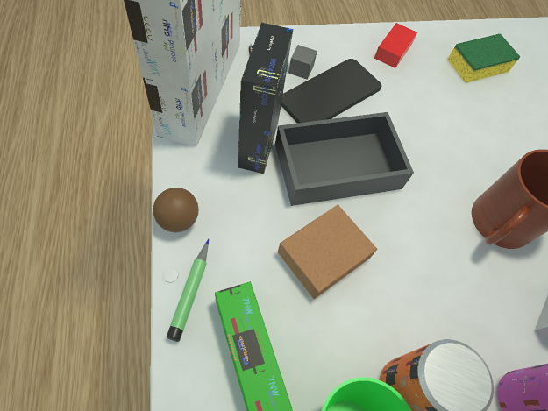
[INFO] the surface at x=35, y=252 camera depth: 52.4 in.
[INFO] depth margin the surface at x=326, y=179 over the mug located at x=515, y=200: 3.5 in.
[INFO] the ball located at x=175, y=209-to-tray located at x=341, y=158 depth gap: 4.6 in.
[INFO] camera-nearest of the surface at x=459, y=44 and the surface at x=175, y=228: The surface at x=175, y=228.
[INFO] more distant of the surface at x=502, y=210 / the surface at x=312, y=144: The surface at x=312, y=144.
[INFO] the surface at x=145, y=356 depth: 48.4 in.
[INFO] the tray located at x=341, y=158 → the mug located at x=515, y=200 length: 8.7 in.
